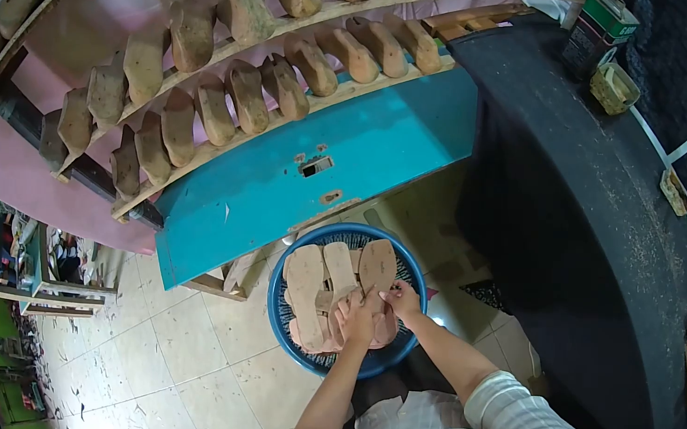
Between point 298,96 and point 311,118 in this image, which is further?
point 311,118

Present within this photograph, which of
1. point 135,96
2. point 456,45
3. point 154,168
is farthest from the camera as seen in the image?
point 456,45

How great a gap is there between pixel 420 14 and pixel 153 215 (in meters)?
1.160

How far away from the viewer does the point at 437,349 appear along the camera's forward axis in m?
0.429

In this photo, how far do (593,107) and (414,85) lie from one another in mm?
543

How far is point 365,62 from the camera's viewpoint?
498 millimetres

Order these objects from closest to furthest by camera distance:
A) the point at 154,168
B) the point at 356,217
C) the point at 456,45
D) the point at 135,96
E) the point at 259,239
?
the point at 135,96 → the point at 154,168 → the point at 456,45 → the point at 259,239 → the point at 356,217

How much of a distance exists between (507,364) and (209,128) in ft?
4.765

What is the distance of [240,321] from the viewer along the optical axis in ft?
4.055

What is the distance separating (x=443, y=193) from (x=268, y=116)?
104.1 centimetres

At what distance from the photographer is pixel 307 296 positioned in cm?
63.3

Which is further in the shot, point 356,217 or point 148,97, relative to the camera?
point 356,217

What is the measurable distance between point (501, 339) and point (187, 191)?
4.555 feet

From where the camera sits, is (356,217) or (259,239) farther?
(356,217)

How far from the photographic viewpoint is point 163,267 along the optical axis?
2.354 feet

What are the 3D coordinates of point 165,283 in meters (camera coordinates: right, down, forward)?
(-0.520, 0.191, 0.705)

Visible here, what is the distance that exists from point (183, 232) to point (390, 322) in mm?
617

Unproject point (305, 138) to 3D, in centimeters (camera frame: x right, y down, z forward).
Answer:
(-10.7, -21.6, 79.7)

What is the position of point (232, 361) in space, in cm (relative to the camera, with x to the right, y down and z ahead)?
(-53.9, 69.2, 117.0)

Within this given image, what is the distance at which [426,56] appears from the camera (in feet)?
1.688

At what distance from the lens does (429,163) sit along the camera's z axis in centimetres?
75.1

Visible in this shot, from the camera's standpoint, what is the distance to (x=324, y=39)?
1.868ft

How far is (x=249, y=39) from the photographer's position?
320mm
